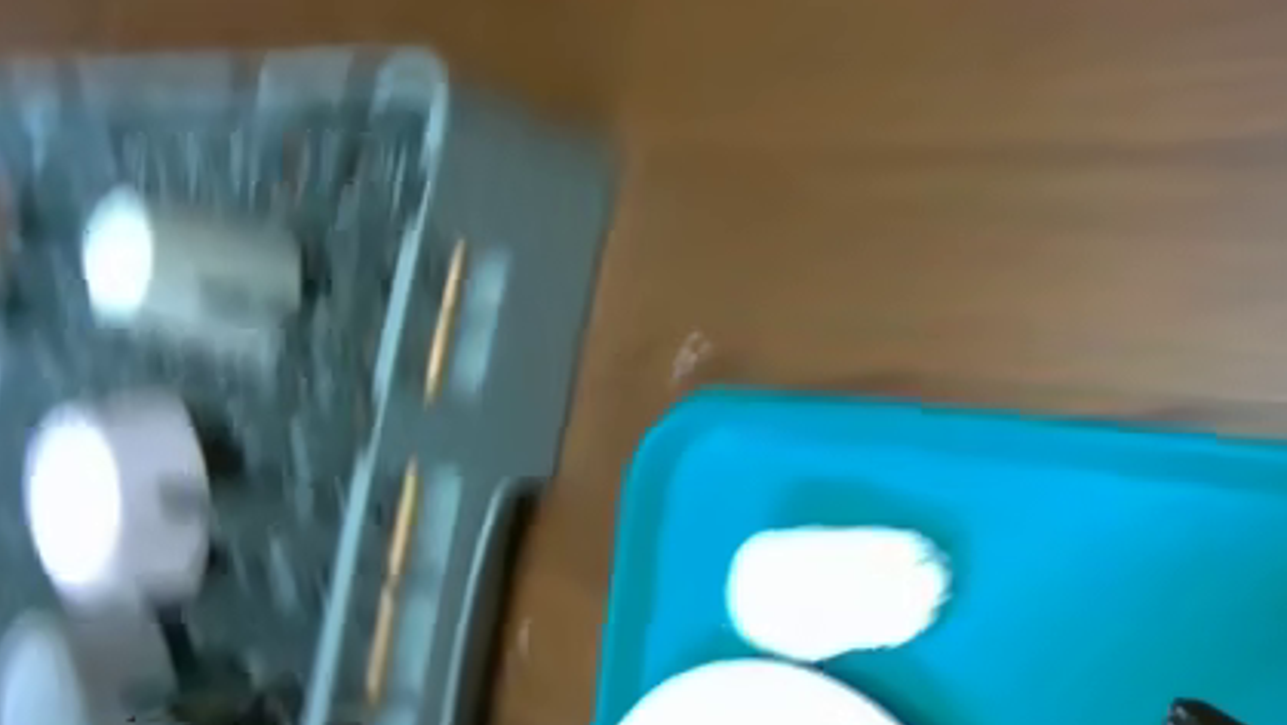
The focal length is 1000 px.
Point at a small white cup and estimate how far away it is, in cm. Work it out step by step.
Pixel: (115, 483)
Edges: (114, 398), (122, 601)
Size in the image = √((122 - 114)² + (601 - 398)²) = 203 px
True size ≈ 11.0 cm
Depth = focal length · true size / size in the image = 1000 · 11.0 / 203 = 54.2 cm
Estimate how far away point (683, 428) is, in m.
0.425
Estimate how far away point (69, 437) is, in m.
0.537
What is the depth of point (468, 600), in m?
0.450
